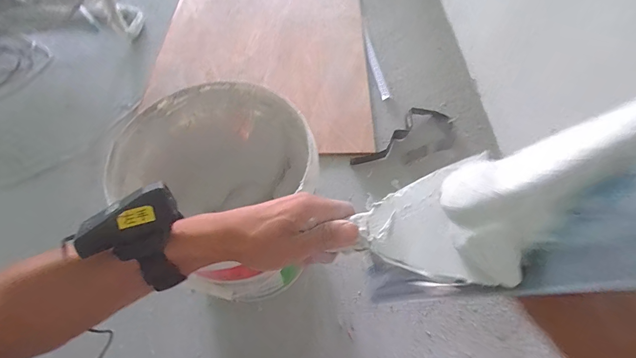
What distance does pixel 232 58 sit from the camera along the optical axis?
1.133 metres

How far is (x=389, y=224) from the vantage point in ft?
0.900

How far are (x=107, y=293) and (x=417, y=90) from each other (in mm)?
993

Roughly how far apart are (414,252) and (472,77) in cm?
97.6

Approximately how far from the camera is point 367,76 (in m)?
1.067

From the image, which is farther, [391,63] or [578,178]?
[391,63]

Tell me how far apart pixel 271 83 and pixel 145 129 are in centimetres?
57.5

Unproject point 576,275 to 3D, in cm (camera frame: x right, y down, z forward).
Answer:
(14.8, 5.5, 19.1)

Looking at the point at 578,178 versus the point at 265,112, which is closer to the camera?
the point at 578,178

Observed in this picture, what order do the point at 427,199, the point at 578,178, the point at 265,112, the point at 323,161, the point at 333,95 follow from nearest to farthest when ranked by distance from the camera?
the point at 578,178
the point at 427,199
the point at 265,112
the point at 323,161
the point at 333,95

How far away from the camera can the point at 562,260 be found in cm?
19.9

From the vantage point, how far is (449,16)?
3.982ft

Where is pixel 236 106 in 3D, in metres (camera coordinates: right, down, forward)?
(-0.147, -0.132, 0.604)

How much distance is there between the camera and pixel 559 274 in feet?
0.649

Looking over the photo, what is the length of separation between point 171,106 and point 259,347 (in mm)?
504

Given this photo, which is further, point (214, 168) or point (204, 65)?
point (204, 65)

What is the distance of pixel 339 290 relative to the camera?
2.407ft

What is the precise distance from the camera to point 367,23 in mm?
1230

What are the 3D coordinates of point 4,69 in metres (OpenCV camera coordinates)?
(-1.085, -0.379, 1.158)

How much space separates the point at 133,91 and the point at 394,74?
3.337ft

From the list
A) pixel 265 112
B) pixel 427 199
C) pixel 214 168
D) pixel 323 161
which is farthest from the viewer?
pixel 323 161

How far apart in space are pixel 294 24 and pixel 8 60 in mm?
1012

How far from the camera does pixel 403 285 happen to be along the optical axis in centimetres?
30.5
